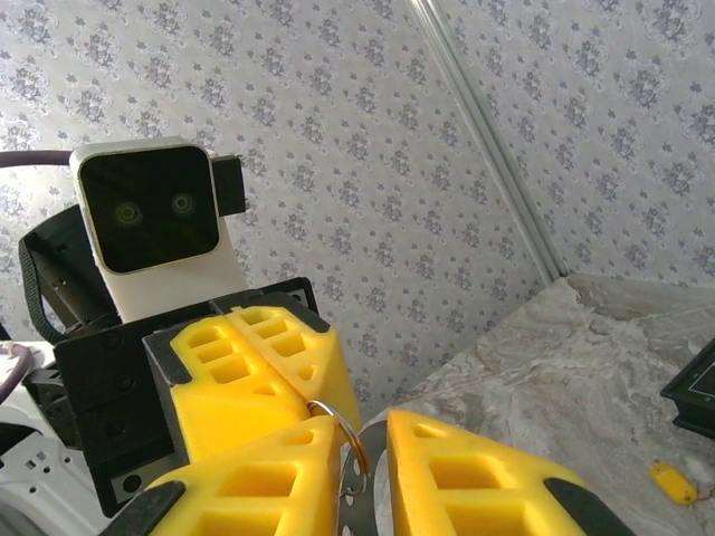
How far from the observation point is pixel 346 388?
4.97 inches

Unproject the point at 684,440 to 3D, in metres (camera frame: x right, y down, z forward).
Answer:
(0.328, 0.174, 0.435)

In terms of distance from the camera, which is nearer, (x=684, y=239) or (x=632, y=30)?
(x=632, y=30)

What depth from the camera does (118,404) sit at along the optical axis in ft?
0.493

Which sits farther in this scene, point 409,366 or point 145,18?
point 409,366

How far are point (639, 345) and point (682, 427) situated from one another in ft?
0.515

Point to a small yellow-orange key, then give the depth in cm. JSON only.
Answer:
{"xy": [674, 484], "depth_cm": 39.8}

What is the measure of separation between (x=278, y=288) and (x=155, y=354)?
0.240ft

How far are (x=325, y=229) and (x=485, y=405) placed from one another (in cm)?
39.6

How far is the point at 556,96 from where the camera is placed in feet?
2.231

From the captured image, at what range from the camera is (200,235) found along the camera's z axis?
16.6 cm

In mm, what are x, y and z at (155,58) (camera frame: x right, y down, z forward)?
(-323, -334, 688)

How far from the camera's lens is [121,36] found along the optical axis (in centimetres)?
67.1

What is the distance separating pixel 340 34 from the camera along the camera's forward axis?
0.768 metres

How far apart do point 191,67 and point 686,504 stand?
840mm

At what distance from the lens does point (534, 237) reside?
89.6 centimetres

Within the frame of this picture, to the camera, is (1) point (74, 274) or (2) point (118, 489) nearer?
(2) point (118, 489)

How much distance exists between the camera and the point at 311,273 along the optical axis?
0.786 m

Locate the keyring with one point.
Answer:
(354, 440)
